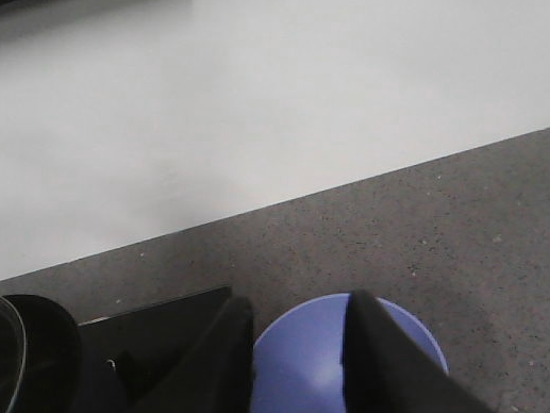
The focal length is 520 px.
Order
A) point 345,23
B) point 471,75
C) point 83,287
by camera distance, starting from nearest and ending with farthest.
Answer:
point 345,23 < point 471,75 < point 83,287

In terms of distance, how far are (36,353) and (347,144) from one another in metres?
0.37

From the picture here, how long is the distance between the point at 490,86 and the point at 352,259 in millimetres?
233

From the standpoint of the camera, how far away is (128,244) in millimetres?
628

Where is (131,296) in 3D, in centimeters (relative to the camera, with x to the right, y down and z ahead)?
(-15.3, 9.6, 57.2)

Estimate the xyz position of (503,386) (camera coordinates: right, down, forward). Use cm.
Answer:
(17.6, 13.8, 39.9)

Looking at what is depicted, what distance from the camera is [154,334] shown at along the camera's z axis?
1.708ft

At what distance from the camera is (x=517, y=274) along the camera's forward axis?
0.46 meters

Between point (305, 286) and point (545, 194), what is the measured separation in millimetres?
259

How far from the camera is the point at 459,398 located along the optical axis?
7.2 centimetres

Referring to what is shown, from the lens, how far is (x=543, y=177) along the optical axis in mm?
532

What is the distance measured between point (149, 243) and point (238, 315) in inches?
21.32

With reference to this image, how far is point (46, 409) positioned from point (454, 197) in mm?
416

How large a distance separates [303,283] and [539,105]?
326 mm

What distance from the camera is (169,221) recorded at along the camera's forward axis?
0.61m

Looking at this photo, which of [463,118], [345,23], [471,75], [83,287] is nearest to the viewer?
[345,23]

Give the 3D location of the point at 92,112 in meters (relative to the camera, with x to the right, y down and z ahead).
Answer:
(-0.174, -0.090, 0.505)

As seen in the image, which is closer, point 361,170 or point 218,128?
point 218,128

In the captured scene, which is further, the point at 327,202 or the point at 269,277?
the point at 327,202

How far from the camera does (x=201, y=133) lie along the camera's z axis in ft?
1.78

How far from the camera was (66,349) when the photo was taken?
0.36 meters

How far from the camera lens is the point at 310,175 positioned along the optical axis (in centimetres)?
60.4

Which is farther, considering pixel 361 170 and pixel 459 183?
pixel 361 170
